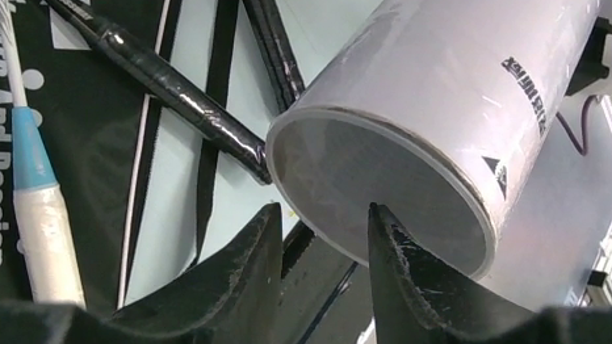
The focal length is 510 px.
> If the black-wrapped racket handle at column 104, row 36 were pushed a little toward the right edge of the frame, would it get farther from the centre?
no
> To group a napkin with the black-wrapped racket handle, which side of the photo, right or left, should it be placed on?
left
